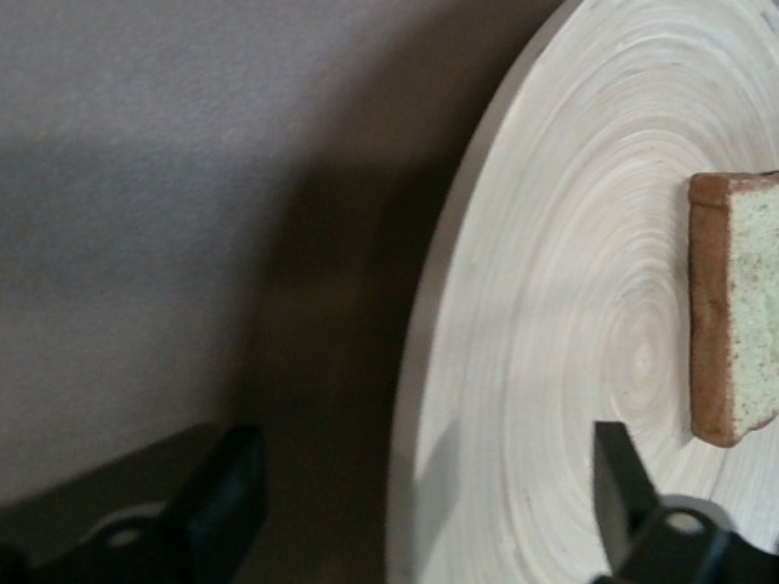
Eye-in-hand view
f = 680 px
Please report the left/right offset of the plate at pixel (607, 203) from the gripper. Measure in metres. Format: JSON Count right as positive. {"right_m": 0.056}
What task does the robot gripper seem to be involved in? Probably picking up or placing food
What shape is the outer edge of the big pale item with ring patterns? Its outer edge is curved, like part of a circle or oval.
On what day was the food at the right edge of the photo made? Can't tell from the photo
